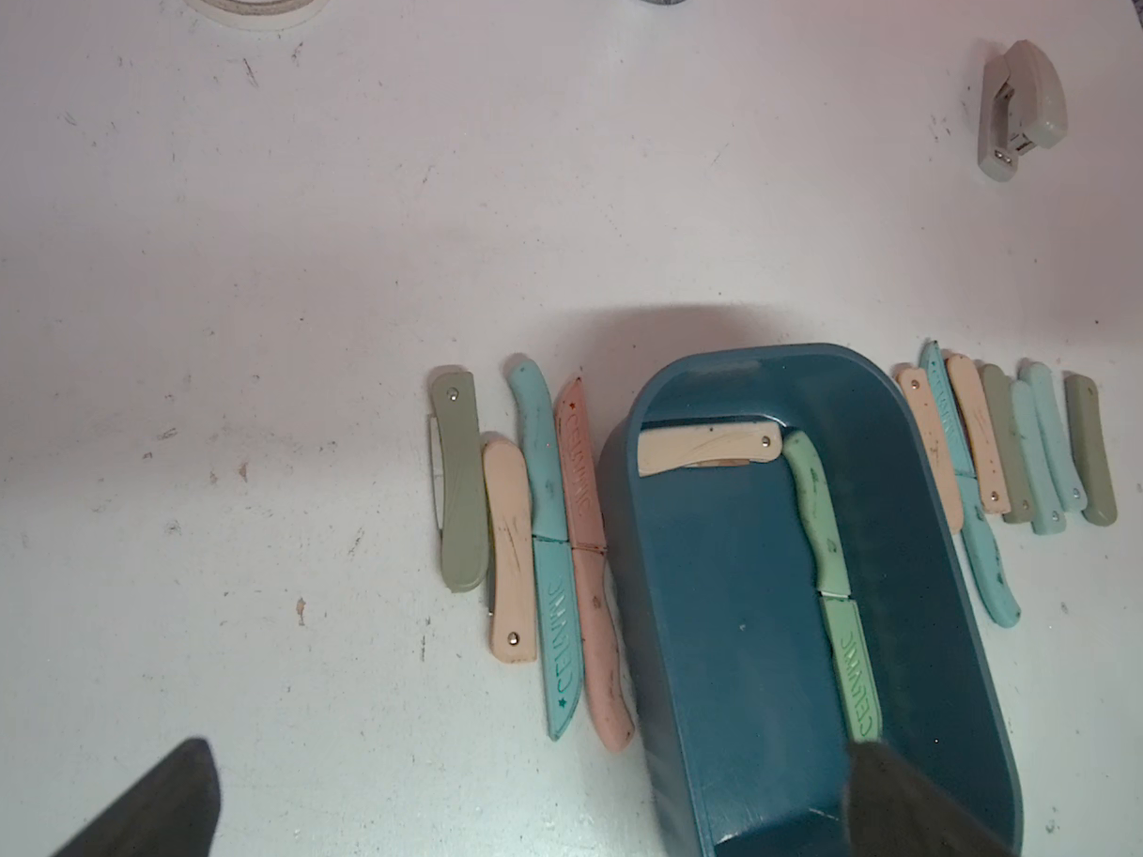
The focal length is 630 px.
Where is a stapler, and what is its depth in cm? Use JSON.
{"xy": [1024, 111], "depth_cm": 45.9}
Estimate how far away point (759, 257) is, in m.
0.40
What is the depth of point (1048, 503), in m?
0.40
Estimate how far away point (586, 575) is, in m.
0.30
